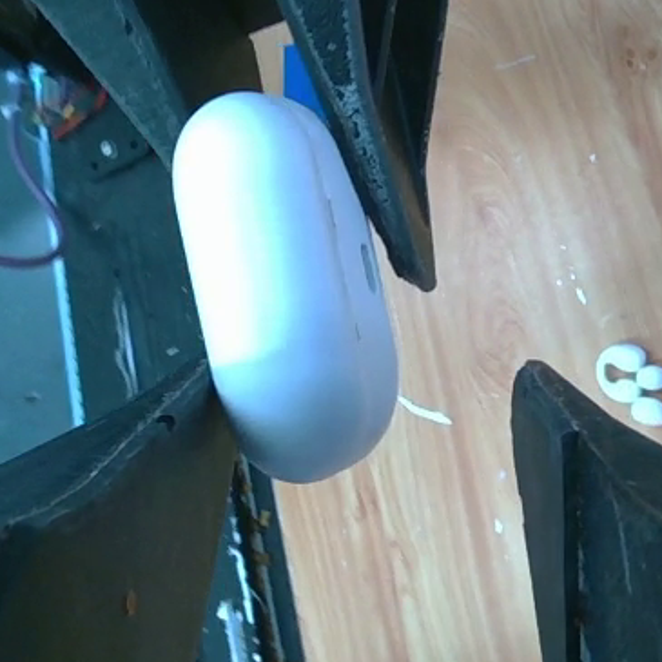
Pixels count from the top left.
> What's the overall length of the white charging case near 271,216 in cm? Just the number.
6.6
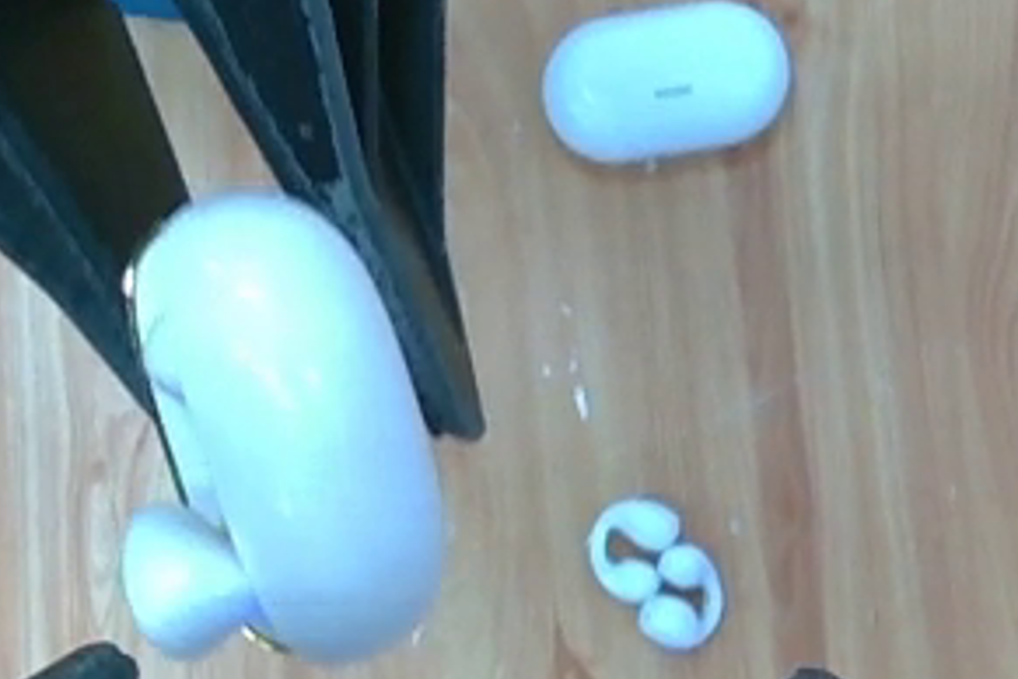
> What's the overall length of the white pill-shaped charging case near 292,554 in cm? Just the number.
4.8
